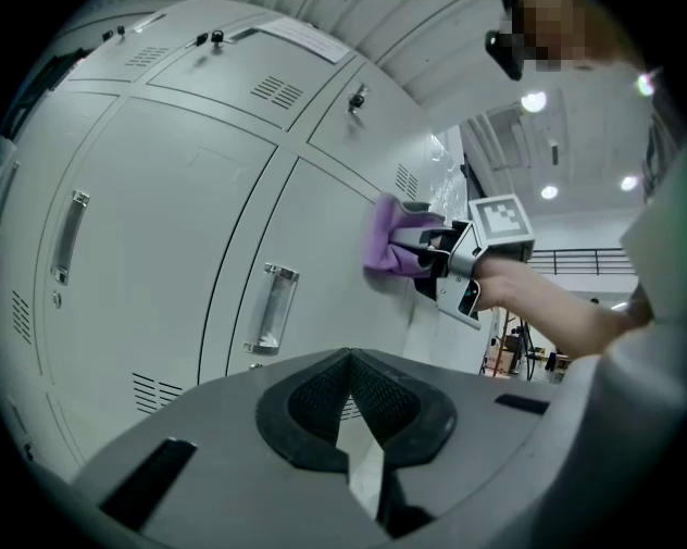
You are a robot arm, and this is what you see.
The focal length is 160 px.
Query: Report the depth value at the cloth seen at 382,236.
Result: Its depth is about 24.9 cm.
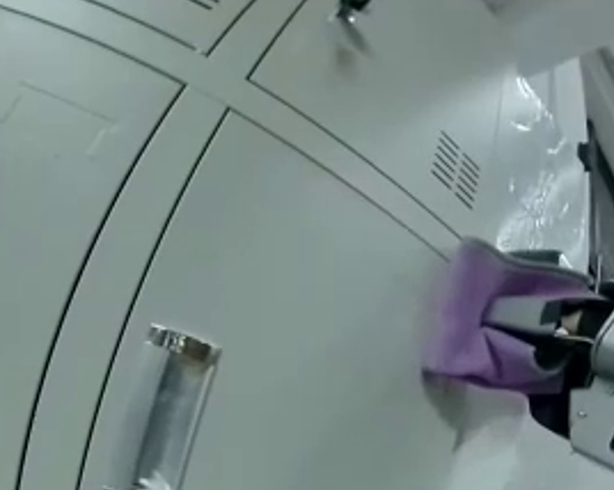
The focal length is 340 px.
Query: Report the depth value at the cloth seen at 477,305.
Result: Its depth is about 27.0 cm.
